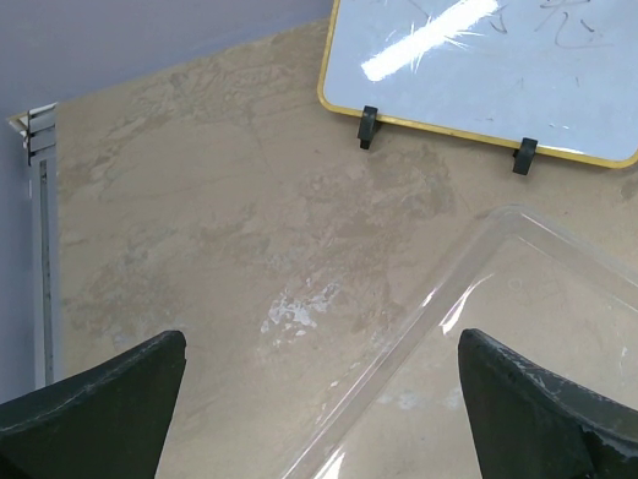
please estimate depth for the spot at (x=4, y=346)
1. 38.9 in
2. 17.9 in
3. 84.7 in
2
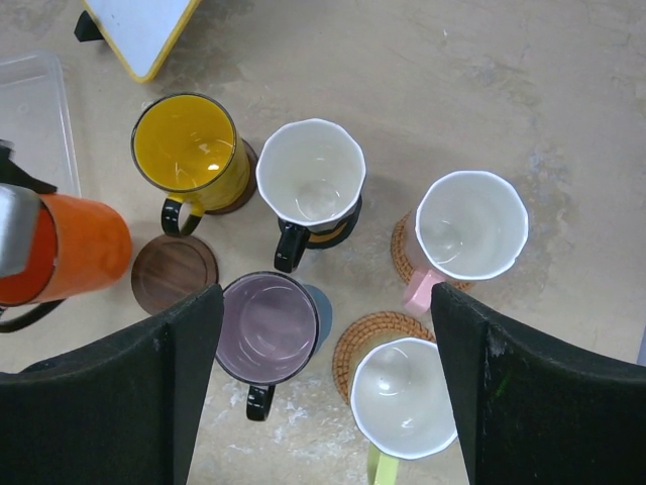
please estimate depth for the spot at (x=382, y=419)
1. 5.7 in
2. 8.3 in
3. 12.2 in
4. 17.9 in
3
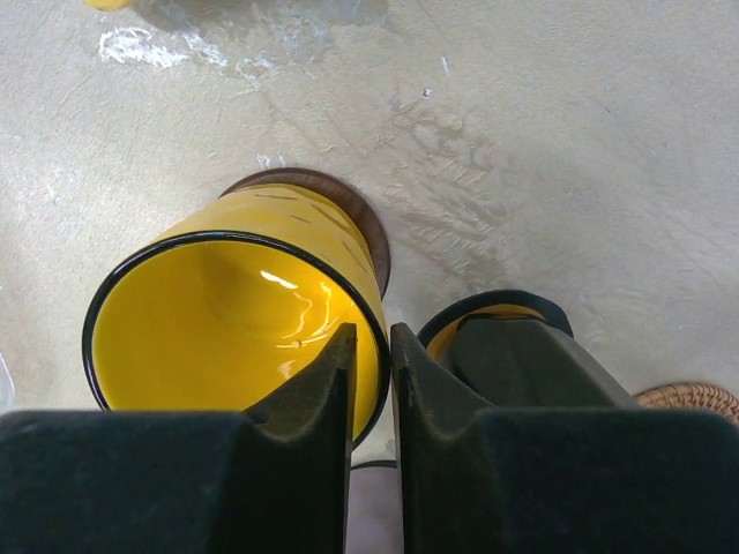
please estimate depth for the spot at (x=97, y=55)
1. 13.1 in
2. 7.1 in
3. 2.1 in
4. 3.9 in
2
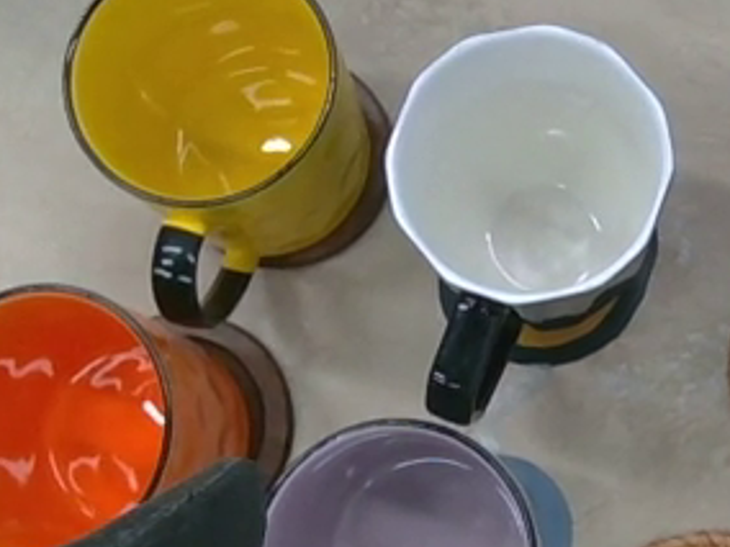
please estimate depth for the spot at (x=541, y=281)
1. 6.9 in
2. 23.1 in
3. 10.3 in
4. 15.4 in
4
